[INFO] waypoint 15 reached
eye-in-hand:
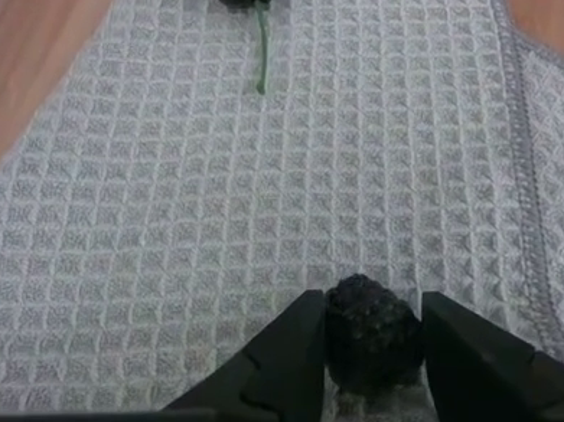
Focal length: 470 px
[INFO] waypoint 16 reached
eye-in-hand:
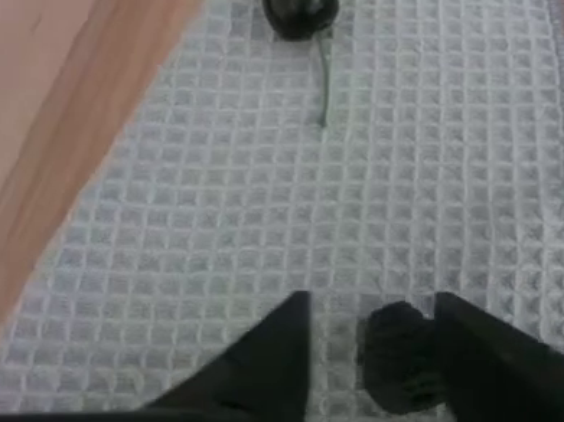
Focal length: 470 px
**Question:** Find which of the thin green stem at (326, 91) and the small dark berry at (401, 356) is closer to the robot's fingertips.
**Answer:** the small dark berry

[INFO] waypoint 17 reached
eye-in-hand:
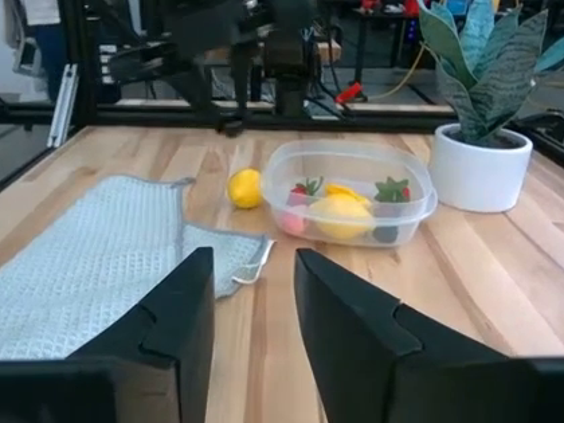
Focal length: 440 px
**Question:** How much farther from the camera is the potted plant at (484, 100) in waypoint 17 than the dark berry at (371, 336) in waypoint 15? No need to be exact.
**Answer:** 34 centimetres

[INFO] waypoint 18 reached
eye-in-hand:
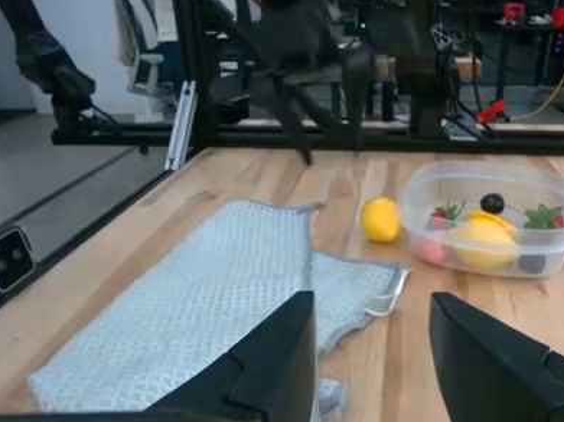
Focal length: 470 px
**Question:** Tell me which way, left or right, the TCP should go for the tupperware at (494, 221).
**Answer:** right

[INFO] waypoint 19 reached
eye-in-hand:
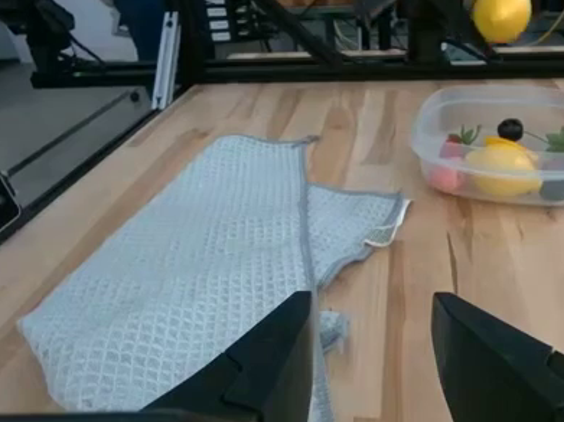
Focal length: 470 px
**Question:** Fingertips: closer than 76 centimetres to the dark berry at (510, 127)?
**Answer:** yes

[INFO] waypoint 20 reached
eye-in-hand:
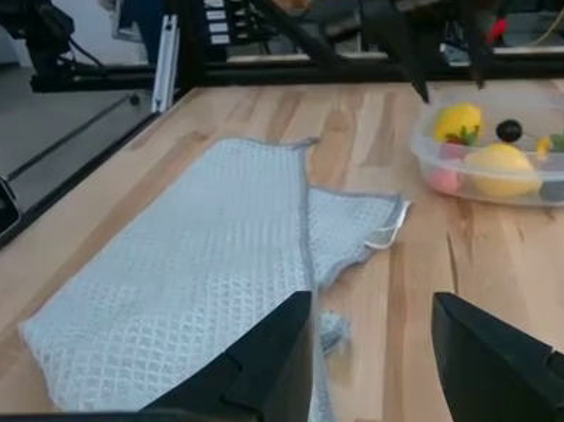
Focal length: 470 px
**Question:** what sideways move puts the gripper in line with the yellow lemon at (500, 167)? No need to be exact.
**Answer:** 11 centimetres to the right

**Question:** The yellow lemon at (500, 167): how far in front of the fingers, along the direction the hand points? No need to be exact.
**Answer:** 26 centimetres

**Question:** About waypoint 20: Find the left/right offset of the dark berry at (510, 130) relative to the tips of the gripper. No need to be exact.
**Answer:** 16 centimetres to the right

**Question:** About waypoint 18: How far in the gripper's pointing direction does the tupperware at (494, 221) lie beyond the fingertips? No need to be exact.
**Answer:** 30 centimetres

